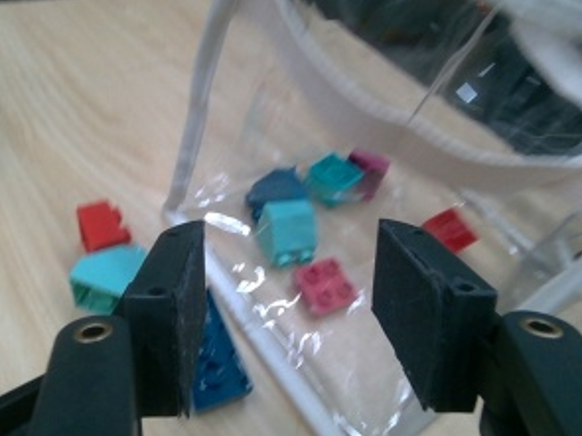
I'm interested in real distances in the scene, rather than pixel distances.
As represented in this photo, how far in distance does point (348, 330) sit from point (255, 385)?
70mm

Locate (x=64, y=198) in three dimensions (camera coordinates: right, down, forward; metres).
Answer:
(-0.153, -0.013, 0.277)

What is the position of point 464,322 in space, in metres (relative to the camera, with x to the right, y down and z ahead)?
(0.029, 0.018, 0.074)

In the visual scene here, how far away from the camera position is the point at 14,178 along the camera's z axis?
0.276 m

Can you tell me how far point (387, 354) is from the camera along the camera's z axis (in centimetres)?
26.7

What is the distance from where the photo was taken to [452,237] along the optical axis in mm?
317

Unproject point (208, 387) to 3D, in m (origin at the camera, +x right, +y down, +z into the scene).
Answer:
(-0.042, 0.086, 0.214)

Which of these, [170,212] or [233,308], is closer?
[233,308]

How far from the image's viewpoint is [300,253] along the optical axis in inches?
11.17

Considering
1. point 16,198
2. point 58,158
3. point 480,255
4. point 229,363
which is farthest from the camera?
point 480,255

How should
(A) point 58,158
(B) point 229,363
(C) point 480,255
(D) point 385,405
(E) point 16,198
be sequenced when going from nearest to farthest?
(B) point 229,363 < (D) point 385,405 < (E) point 16,198 < (A) point 58,158 < (C) point 480,255

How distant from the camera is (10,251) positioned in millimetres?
241

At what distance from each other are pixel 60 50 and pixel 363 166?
29.8 centimetres

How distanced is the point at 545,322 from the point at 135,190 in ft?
0.901

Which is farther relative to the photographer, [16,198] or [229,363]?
[16,198]

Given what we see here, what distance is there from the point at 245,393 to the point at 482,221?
10.13 inches

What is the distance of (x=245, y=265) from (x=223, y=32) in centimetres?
14.5

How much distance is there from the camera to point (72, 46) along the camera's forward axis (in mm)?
392

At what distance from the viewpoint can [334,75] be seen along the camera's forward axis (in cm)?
15.2

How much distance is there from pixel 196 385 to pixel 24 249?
0.134 meters

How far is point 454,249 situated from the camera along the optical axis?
0.314 m

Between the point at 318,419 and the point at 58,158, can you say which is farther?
the point at 58,158

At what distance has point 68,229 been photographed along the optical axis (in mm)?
262
